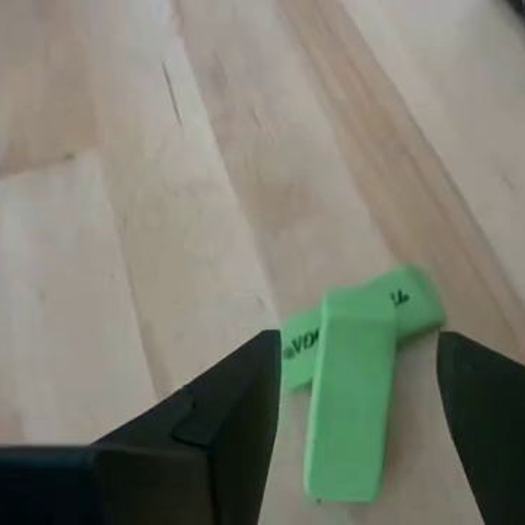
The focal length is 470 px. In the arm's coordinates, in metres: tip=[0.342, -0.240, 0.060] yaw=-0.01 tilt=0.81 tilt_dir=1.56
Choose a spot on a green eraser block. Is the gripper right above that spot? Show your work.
Green eraser block: at (352, 387)
Going straight down, the gripper lands at: (352, 376)
Gap right in the image ~ 0.000 m
Gap up in the image ~ -0.003 m
Image right, in the arm's axes = (cos(yaw), sin(yaw)) = (cos(-0.01), sin(-0.01)) = (1.000, -0.010)
Image up, in the arm's axes = (-sin(yaw), cos(yaw)) = (0.010, 1.000)
Move = gap right * image right + gap up * image up = 0.000 * (1.000, -0.010) + (-0.003) * (0.010, 1.000) = (0.000, -0.003) m
Target = tip + move = (0.342, -0.240) + (0.000, -0.003) = (0.342, -0.243) m
Distance to move = sqrt(0.000**2 + (-0.003)**2) = 0.003 m
Lined up (within 0.02 m)? 0.003 < 0.02, so yes
